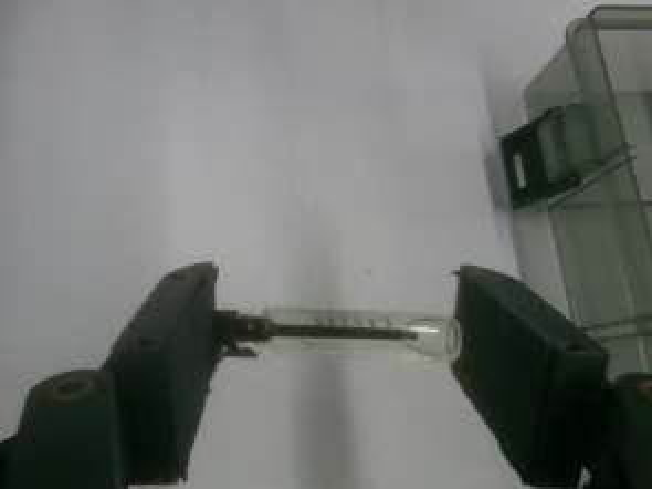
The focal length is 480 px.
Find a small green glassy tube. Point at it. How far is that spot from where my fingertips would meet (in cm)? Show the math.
Where the fingertips would meet: pixel (328, 293), depth ~ 11.2 cm
Small green glassy tube: pixel (292, 330), depth ~ 8.5 cm
Ahead = object depth - fingertip depth = 8.5 - 11.2 = -2.7 cm
Right of the fingertips ~ -0.8 cm
Down from the fingertips ~ 0.5 cm
Total distance = sqrt(ahead**2 + right**2 + down**2) = sqrt((-2.7)**2 + (-0.8)**2 + 0.5**2) = 2.9 cm
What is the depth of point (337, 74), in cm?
18.1
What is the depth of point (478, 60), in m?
0.188
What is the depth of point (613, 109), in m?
0.137
